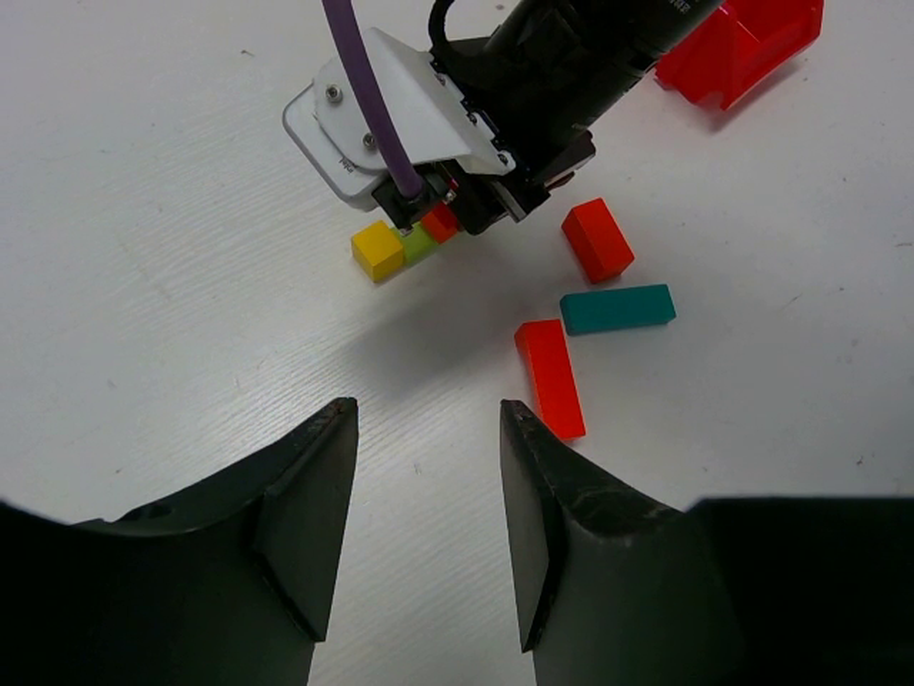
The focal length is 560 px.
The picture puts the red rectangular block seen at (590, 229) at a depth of 38 cm.
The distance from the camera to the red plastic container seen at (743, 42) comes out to 40 cm.
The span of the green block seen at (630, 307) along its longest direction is 8 cm.
